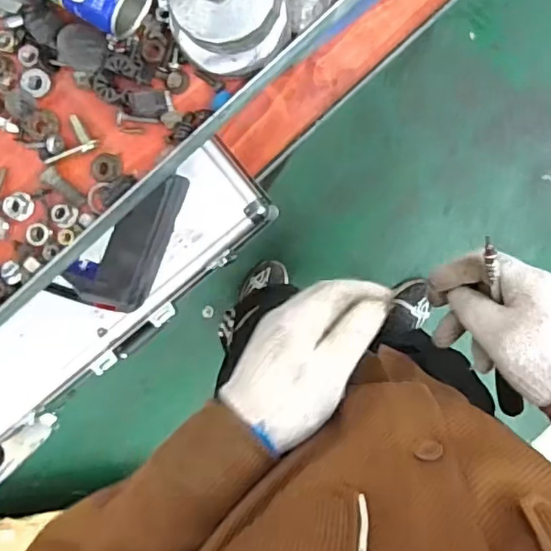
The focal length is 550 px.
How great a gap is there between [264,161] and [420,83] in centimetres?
60.0

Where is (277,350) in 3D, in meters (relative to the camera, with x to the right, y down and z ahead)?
(0.003, 0.050, 0.402)

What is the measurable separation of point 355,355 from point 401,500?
11.8 cm

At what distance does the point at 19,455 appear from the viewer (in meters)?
1.44

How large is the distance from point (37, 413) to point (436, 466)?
77.7cm

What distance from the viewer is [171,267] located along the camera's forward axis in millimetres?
842

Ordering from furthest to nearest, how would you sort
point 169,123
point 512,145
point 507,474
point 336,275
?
point 336,275 > point 512,145 > point 169,123 > point 507,474

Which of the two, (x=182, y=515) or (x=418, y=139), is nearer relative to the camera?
(x=182, y=515)

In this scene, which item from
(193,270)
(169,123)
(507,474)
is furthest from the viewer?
(193,270)

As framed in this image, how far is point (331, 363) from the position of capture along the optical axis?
1.321 feet

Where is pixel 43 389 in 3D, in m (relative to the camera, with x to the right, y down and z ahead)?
(-0.342, 0.162, 0.922)

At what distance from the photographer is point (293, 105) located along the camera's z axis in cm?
95.7

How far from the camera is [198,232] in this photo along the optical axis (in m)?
0.83

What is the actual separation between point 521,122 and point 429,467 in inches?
48.54

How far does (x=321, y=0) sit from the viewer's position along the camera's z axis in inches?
16.17

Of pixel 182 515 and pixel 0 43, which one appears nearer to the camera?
pixel 182 515

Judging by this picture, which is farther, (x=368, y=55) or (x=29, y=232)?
(x=368, y=55)

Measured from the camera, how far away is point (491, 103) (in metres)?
1.32

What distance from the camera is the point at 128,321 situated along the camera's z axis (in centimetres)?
88.3

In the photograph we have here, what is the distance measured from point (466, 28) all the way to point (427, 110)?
0.749 feet

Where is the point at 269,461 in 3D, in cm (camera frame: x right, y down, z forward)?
(-0.1, 11.9, 38.9)

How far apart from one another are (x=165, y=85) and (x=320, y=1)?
0.14 metres

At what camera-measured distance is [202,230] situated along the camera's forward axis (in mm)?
829
